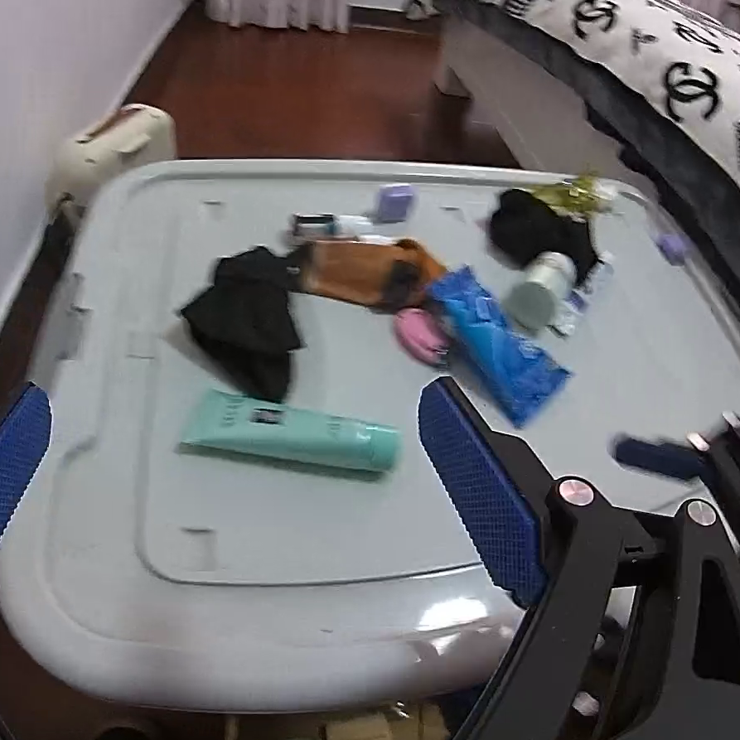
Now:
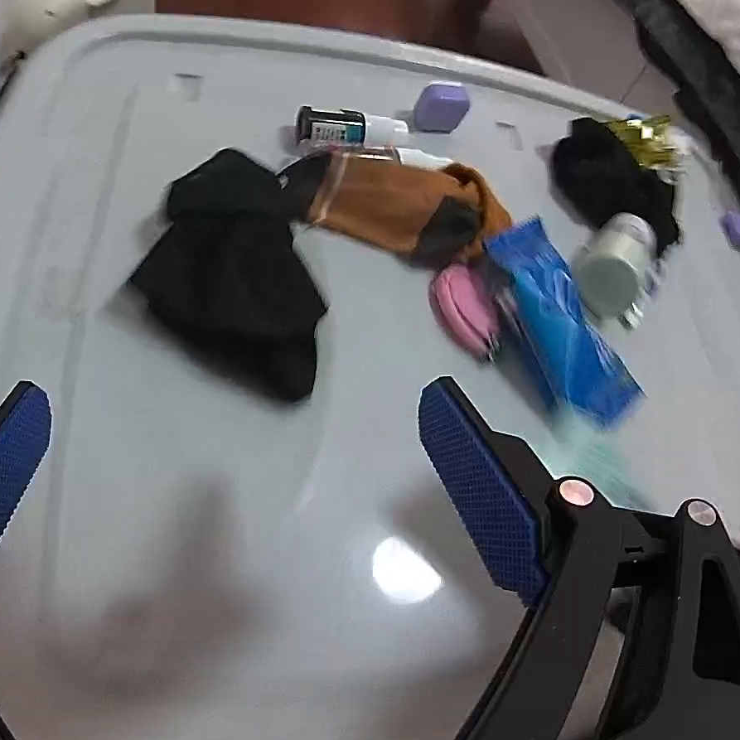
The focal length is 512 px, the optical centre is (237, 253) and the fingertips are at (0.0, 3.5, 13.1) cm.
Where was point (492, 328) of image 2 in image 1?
[441, 345]
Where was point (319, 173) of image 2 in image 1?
[308, 257]
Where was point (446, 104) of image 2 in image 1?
[397, 200]
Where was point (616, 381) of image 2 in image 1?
[539, 366]
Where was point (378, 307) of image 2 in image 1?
[357, 342]
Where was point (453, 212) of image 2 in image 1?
[402, 270]
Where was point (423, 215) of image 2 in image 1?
[381, 275]
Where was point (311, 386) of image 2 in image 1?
[287, 391]
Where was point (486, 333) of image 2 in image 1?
[437, 349]
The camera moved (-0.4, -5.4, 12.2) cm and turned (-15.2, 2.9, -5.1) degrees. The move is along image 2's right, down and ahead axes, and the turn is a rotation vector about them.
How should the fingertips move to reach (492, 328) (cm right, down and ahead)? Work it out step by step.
In image 1: (441, 345)
Lens distortion: large, but it mostly cancels out here
Without the rotation = (441, 345) rotated by (15.2, -2.9, 5.1) degrees = (406, 224)
Shift in y = 224 - 328 = -104 px
Pixels from centre = 224 - 253 = -29 px
Depth = (focal length * move down - pixels from centre * move ahead) / shift = (512 * (-5.4) - (-29) * 12.2) / (-104) = (-2764.8 - (-353.8)) / (-104) = -2411 / (-104) = 23.2 cm
Right of the camera: about 12.8 cm
Down from the camera: about 3.8 cm
From the fingertips = (right, down, depth) - fingertips = (12.8, 3.8, 23.2) - (0.0, 3.5, 13.1) = (12.8, 0.3, 10.1) cm
If I closed now, would that point be between the fingertips? no
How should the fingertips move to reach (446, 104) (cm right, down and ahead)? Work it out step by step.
In image 1: (397, 200)
Lens distortion: too large to triangulate
Depth: about 29.5 cm
Right of the camera: about 13.2 cm
Down from the camera: about -9.4 cm
From the fingertips = (right, down, depth) - fingertips = (13.2, -9.4, 29.5) - (0.0, 3.5, 13.1) = (13.2, -12.9, 16.4) cm
If I closed now, would that point be between the fingertips? no
